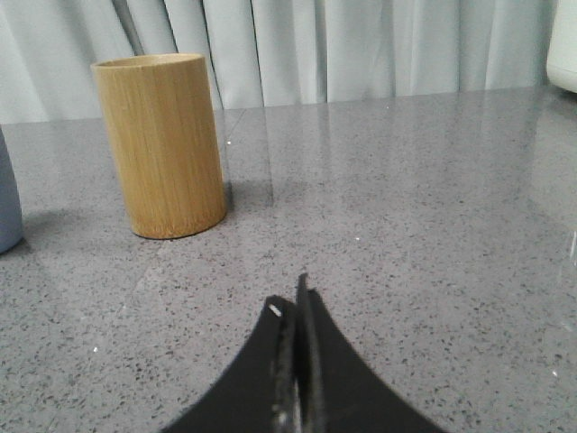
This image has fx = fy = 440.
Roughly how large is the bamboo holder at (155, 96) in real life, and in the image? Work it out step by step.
Real span ≈ 14.8 cm
Edge pixels: (146, 56), (182, 236)
Span in pixels = √((182 - 146)² + (236 - 56)²) = 184 px
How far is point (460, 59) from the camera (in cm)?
69.8
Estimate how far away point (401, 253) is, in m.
0.298
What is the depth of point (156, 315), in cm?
26.1
